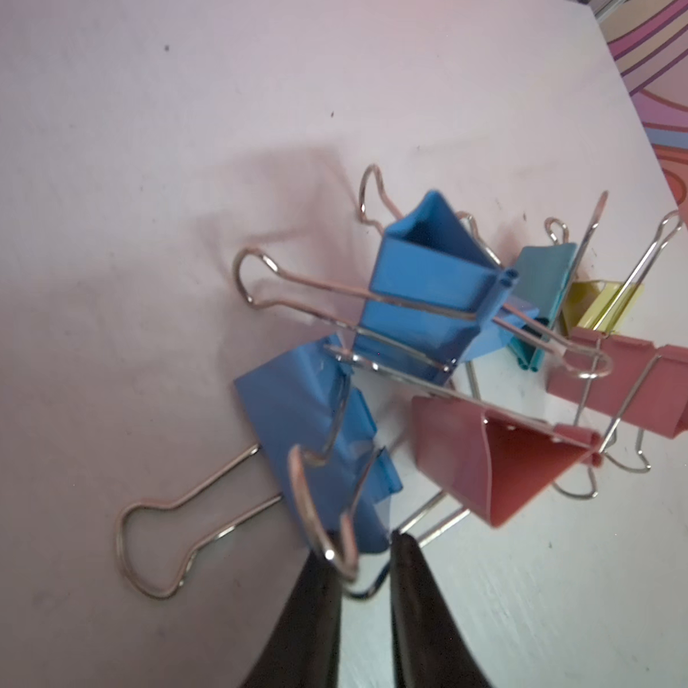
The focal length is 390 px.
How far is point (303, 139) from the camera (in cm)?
14.0
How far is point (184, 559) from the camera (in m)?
0.093
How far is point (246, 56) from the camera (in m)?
0.135
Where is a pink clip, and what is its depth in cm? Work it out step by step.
Location: (661, 409)
Edge pixels: (619, 413), (633, 338)
Size in the image = sqrt((633 - 619)^2 + (413 - 338)^2) = 76 px
Real size ≈ 3.1 cm
Depth = focal length * real size / size in the image = 390 * 3.1 / 76 = 15.9 cm
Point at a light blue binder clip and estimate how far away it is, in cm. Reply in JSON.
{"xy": [546, 266], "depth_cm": 17.4}
